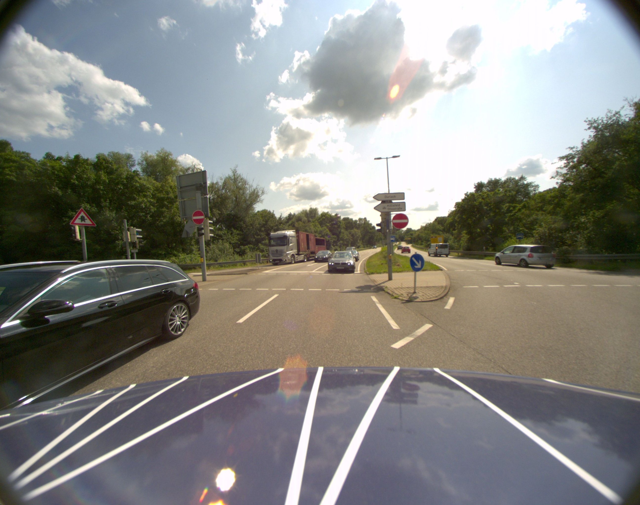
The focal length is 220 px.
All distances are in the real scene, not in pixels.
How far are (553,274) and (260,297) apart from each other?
15.5 metres

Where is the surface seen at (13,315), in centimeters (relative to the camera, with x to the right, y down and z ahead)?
(-416, 82, 303)

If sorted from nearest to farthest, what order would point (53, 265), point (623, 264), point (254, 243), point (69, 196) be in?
point (623, 264) → point (69, 196) → point (53, 265) → point (254, 243)

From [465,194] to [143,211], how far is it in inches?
1589

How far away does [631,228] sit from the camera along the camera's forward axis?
14.7m

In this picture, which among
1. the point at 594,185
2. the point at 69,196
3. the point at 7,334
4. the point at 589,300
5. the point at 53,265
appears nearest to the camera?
the point at 7,334

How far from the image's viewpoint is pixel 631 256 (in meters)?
13.5

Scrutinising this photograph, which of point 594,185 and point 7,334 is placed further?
point 594,185

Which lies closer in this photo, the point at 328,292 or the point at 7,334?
the point at 7,334

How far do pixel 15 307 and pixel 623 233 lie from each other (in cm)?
2628

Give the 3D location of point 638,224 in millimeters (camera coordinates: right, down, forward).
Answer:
(20480, -1952, 14488)

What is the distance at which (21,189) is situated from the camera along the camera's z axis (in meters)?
18.0

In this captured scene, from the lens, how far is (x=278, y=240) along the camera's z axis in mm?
26846

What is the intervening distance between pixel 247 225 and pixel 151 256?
2369 cm

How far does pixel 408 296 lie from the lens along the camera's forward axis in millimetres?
7562

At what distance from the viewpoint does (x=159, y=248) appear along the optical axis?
96.5ft

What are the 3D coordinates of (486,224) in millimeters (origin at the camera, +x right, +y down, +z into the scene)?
(21332, -4009, 28986)

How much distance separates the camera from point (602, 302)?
6.09 meters

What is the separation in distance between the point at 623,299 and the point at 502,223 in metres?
26.6

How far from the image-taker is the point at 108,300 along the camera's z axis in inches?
116

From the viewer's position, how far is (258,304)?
6992 mm

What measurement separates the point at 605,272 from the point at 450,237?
40.8m

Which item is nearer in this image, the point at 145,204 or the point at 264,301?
the point at 264,301
